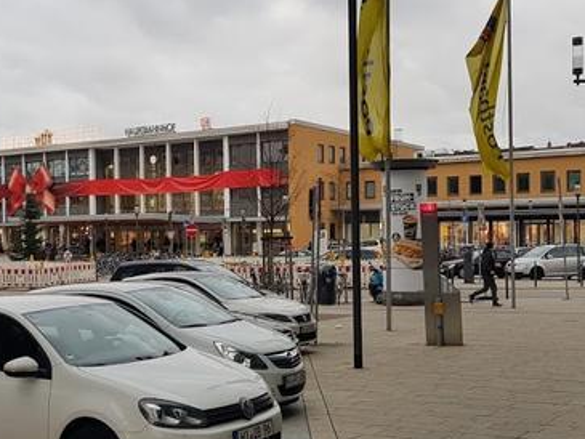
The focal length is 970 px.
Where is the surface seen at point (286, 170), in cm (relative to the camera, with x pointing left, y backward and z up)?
(44, -6180, 311)

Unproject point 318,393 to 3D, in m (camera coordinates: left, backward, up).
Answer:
(-0.31, -11.94, -2.13)

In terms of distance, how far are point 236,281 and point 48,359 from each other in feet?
30.1

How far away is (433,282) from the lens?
55.8ft

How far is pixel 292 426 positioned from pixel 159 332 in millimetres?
2247

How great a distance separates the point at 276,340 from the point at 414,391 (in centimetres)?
199

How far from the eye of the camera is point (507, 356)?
1508cm

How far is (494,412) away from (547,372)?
3.24 m

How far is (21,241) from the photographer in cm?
6129

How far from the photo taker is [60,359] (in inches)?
277

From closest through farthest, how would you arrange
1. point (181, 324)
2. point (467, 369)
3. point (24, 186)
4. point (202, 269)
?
1. point (181, 324)
2. point (467, 369)
3. point (202, 269)
4. point (24, 186)

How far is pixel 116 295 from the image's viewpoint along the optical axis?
1078 cm

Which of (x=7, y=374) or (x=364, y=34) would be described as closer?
(x=7, y=374)

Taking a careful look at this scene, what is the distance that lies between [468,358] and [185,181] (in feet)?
152

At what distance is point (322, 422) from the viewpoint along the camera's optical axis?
10058 mm

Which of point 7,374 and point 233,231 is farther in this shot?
point 233,231

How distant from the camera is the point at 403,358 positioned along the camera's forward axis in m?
15.0

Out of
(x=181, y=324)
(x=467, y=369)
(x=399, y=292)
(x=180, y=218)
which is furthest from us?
(x=180, y=218)

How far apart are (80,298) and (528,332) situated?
12501 mm

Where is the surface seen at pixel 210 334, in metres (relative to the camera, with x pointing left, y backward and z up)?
(0.90, -10.63, -1.26)

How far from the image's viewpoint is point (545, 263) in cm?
4196

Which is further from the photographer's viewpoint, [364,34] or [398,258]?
[398,258]

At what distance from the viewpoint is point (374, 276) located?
1173 inches
